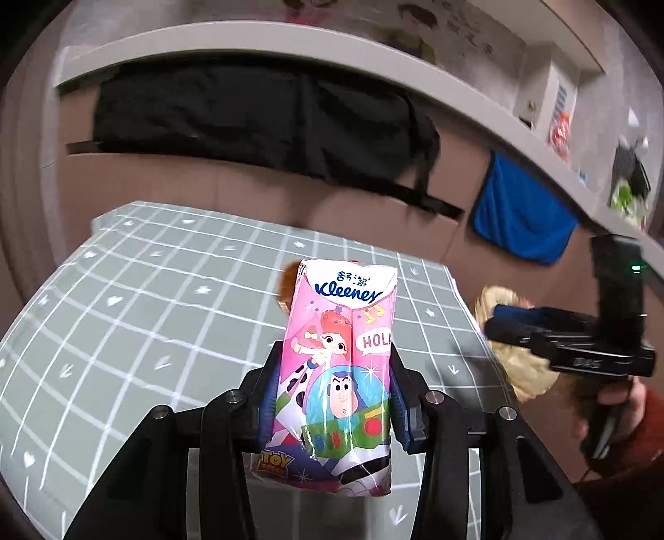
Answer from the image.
Along the camera's viewing axis, the green grid tablecloth near (137, 316) is 7.6 inches out.
Along the camera's viewing axis, the point at (539, 223) is 16.6 inches out.
Along the camera's viewing axis, the point at (403, 357) is 10.0 inches out.
Along the camera's viewing axis, the point at (123, 279) is 8.6 inches out.
Along the camera's viewing axis, the point at (265, 136) is 12.9 inches out.
Along the camera's viewing axis, the point at (281, 164) is 14.0 inches out.
Measured from the camera, the point at (277, 65) is 10.6 inches away.
The estimated distance from the point at (265, 136) to the green grid tablecloth near (137, 316) is 11.6 inches.
